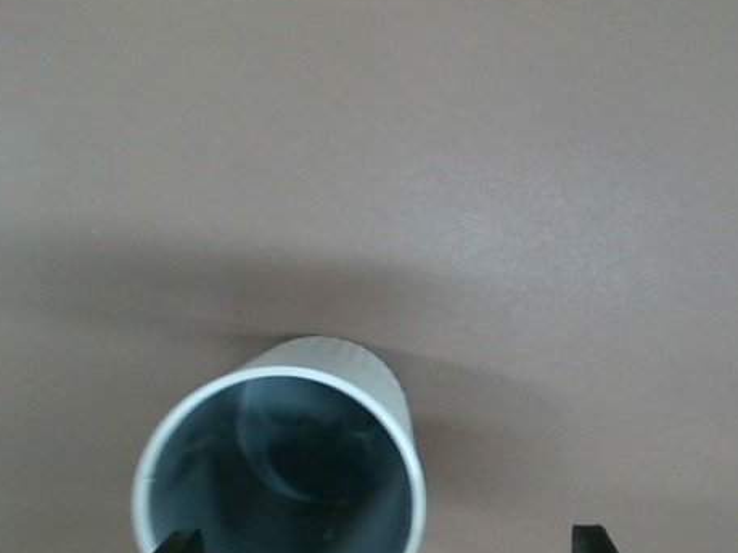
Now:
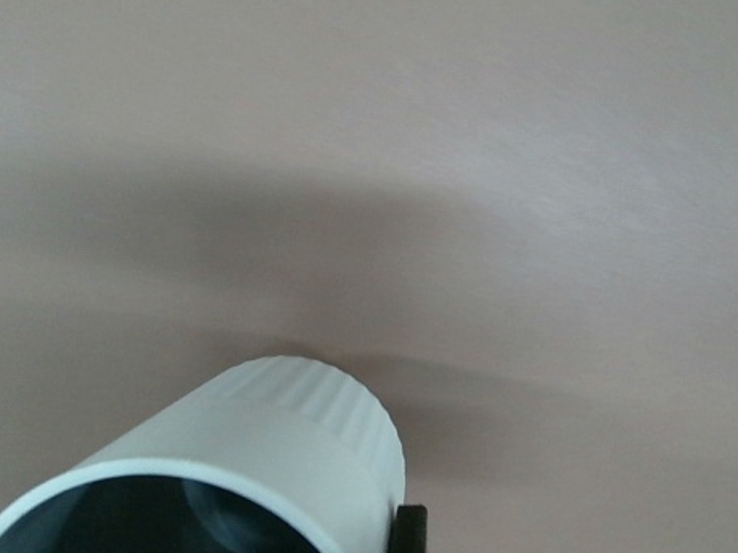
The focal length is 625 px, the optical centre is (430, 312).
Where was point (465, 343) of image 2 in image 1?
[411, 334]
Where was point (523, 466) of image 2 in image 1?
[462, 442]
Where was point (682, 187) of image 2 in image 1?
[586, 204]
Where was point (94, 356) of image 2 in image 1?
[94, 346]
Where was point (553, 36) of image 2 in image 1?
[478, 84]
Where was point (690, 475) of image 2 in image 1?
[605, 448]
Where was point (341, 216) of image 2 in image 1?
[307, 227]
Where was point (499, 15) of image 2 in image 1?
[434, 68]
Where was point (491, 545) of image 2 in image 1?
[436, 514]
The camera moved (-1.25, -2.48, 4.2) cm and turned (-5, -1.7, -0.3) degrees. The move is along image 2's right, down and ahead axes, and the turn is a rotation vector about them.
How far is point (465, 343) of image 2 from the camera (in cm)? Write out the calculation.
Same point in image 1: (411, 334)
Lens distortion: small
Without the rotation = (411, 334) rotated by (5, 1.7, 0.3) degrees = (430, 279)
Shift in y = 279 - 343 = -64 px
Pixels from centre = 279 - 312 = -33 px
Depth = (focal length × move down - pixels from centre × move ahead) / shift = (625 × (-2.48) - (-33) × 4.2) / (-64) = (-1550 - (-138.6)) / (-64) = -1411.4 / (-64) = 22.1 cm
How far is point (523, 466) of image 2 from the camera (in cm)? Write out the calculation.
Same point in image 1: (462, 442)
Lens distortion: small
Without the rotation = (462, 442) rotated by (5, 1.7, 0.3) degrees = (480, 386)
Shift in y = 386 - 466 = -80 px
Pixels from centre = 386 - 312 = 74 px
Depth = (focal length × move down - pixels from centre × move ahead) / shift = (625 × (-2.48) - 74 × 4.2) / (-80) = (-1550 - 310.8) / (-80) = -1860.8 / (-80) = 23.3 cm
